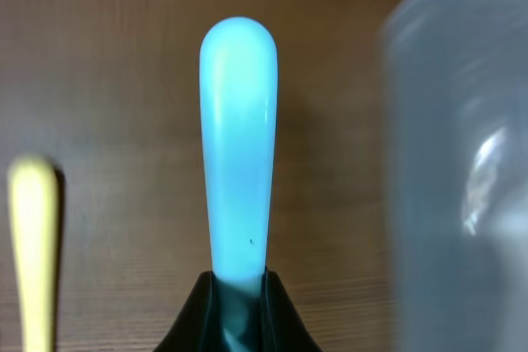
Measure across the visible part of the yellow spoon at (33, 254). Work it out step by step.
Real span: about 2.1 cm
Edges: (14, 254), (55, 254)
Apparent span = 55 - 14 = 41 px
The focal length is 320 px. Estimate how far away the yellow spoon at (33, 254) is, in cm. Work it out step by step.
Distance from the camera = focal length * real span / apparent span = 320 * 2.1 / 41 = 16.4 cm
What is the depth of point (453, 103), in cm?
18.6
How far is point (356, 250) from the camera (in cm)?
17.9
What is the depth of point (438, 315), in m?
0.181
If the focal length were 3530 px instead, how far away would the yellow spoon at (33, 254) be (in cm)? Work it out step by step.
Distance from the camera = focal length * real span / apparent span = 3530 * 2.1 / 41 = 180.8 cm
